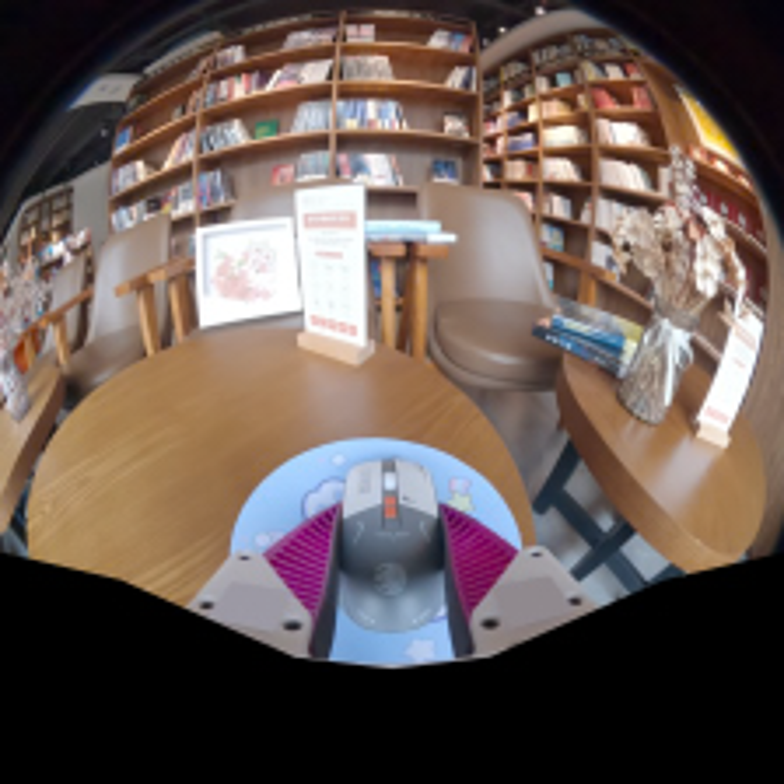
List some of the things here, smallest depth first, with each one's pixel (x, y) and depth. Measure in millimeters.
1. blue round mouse pad: [306, 484]; 223 mm
2. white sign with wooden base: [330, 222]; 305 mm
3. blue book: [614, 341]; 398 mm
4. white picture frame: [243, 271]; 713 mm
5. brown leather chair: [488, 295]; 963 mm

